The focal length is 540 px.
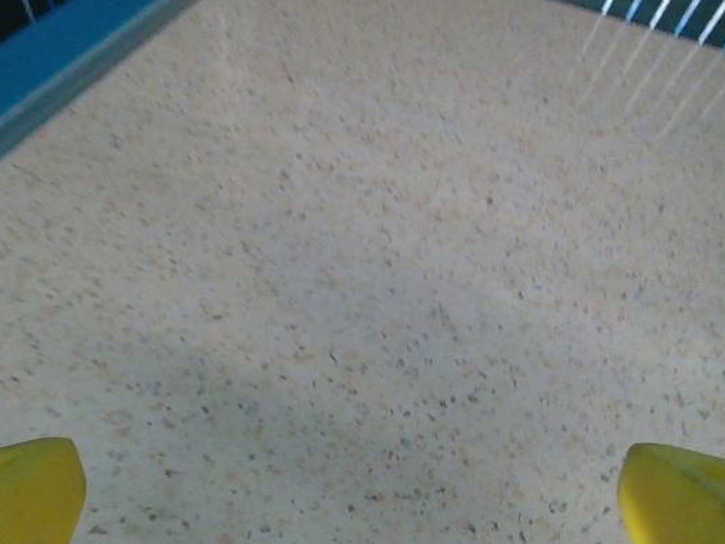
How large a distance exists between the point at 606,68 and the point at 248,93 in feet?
0.80

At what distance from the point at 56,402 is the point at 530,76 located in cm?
32.2

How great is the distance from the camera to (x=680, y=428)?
0.21 metres

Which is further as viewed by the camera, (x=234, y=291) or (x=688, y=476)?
(x=234, y=291)

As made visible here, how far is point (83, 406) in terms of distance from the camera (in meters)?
0.18

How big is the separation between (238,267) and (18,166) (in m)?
0.12

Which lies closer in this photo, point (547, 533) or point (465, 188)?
point (547, 533)

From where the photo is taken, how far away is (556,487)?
190 mm

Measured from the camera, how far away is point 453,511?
0.18 m

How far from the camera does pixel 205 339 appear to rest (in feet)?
0.67

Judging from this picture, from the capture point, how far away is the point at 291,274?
229mm

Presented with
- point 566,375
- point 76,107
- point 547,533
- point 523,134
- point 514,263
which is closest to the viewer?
point 547,533

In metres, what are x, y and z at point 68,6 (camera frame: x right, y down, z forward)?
(-0.193, -0.174, 0.343)

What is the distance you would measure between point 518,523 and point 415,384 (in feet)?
0.19

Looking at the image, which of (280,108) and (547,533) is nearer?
(547,533)

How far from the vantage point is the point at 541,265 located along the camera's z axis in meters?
0.25

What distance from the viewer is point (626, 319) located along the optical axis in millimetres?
241

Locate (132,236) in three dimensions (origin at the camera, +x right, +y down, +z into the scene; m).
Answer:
(-0.100, -0.016, 0.230)

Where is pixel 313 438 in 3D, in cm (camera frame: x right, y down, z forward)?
(-1.7, 5.8, 18.8)

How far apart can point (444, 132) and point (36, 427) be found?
0.24 metres

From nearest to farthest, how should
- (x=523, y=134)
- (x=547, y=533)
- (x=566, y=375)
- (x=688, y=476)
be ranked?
1. (x=688, y=476)
2. (x=547, y=533)
3. (x=566, y=375)
4. (x=523, y=134)

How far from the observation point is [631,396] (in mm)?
218

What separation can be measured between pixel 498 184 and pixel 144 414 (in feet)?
0.66
